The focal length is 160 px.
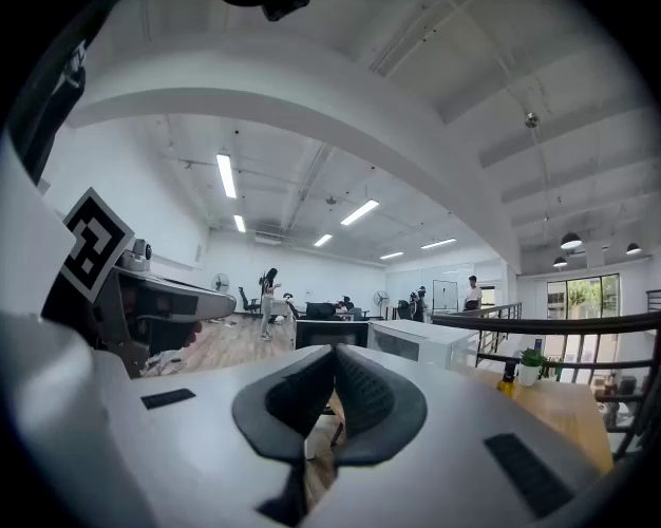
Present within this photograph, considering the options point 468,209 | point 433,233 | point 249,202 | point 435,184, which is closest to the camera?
point 435,184

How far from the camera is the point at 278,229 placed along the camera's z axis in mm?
6414

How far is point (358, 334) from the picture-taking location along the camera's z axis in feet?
2.593

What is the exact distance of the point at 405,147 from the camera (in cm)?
116.1

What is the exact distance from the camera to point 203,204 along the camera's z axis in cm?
420.6

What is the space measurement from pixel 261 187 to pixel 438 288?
6378 mm

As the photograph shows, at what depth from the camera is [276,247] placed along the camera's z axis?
669.7 centimetres

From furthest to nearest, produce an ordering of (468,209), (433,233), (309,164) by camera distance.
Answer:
(433,233) > (309,164) > (468,209)

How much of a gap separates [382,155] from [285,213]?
466.4 centimetres

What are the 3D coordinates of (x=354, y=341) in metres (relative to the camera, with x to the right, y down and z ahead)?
(0.123, 0.406, 0.779)

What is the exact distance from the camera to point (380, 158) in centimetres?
119.6

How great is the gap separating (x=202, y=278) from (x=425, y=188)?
7774 mm

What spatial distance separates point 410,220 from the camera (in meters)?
5.236

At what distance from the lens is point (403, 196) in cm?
406.3

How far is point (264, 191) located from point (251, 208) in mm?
1213

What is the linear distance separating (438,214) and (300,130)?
535.7 cm

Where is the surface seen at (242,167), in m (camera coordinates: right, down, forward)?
(-1.996, -2.180, 3.039)

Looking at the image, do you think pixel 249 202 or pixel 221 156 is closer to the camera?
pixel 221 156

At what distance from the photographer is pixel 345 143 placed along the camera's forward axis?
109.0 cm

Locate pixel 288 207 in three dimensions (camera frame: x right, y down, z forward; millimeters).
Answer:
(-1335, -1805, 4870)

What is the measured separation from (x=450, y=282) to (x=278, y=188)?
6449 millimetres

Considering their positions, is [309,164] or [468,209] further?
[309,164]
